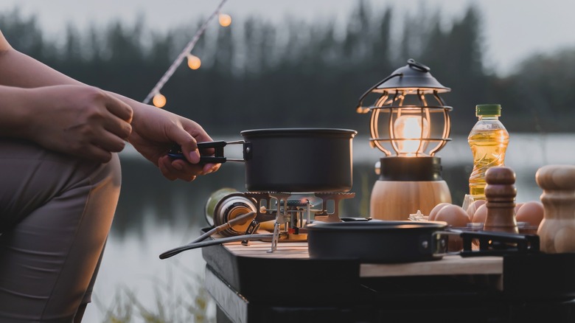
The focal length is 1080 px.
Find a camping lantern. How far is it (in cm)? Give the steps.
Pixel: (408, 141)
Edges: (405, 218), (410, 59)
Size in pixels = √((410 - 405)² + (218 - 59)²) = 159 px
Physical size ≈ 27.9 cm
Distance = focal length · physical size / size in pixels = 1080 · 27.9 / 159 = 189.5 cm
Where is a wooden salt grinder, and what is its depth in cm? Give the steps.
Pixel: (500, 200)
Edges: (499, 167), (501, 231)
Size in pixels = √((501 - 499)² + (231 - 167)²) = 64 px
Physical size ≈ 8.7 cm
Distance = focal length · physical size / size in pixels = 1080 · 8.7 / 64 = 146.8 cm
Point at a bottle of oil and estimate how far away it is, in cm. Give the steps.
Pixel: (486, 146)
Edges: (478, 199), (493, 104)
Size in pixels = √((493 - 478)² + (199 - 104)²) = 96 px
Physical size ≈ 16.0 cm
Distance = focal length · physical size / size in pixels = 1080 · 16.0 / 96 = 180.0 cm
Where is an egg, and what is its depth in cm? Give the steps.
Pixel: (452, 215)
Edges: (437, 212), (469, 220)
Size in pixels = √((469 - 437)² + (220 - 212)²) = 33 px
Physical size ≈ 4.6 cm
Distance = focal length · physical size / size in pixels = 1080 · 4.6 / 33 = 150.5 cm
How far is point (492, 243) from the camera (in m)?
1.39
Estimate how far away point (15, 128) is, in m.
1.27
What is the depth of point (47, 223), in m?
1.27
